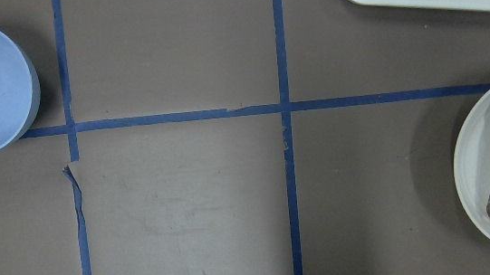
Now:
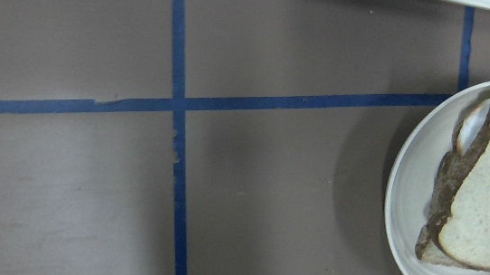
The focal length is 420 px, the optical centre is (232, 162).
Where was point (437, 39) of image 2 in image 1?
[483, 40]
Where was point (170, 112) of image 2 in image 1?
[279, 113]
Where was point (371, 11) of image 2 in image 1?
[426, 26]
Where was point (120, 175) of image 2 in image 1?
[246, 161]
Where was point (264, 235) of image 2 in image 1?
[356, 202]
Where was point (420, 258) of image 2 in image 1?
out of view
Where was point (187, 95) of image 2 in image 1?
[290, 100]
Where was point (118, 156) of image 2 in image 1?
[244, 147]
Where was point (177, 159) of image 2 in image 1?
[286, 147]
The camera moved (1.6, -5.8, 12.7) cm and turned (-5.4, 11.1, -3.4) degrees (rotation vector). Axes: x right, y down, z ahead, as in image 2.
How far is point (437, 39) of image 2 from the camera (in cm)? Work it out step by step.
Same point in image 1: (483, 40)
Lens distortion: small
Without the rotation = (483, 40) rotated by (5.4, -11.1, 3.4) degrees = (396, 21)
Shift in x = 396 - 437 = -41 px
Pixels from centre = 396 - 232 = 164 px
Depth = (focal length · move right - pixels from centre · move ahead) / shift = (420 · 1.6 - 164 · 12.7) / (-41) = (672 - 2082.8) / (-41) = -1410.8 / (-41) = 34.4 cm
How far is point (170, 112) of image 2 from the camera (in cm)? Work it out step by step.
Same point in image 1: (279, 113)
Lens distortion: small
Without the rotation = (279, 113) rotated by (5.4, -11.1, 3.4) degrees = (201, 73)
Shift in y = 73 - 112 = -39 px
Pixels from centre = 73 - 162 = -89 px
Depth = (focal length · move down - pixels from centre · move ahead) / shift = (420 · (-5.8) - (-89) · 12.7) / (-39) = (-2436 - (-1130.3)) / (-39) = -1305.7 / (-39) = 33.5 cm
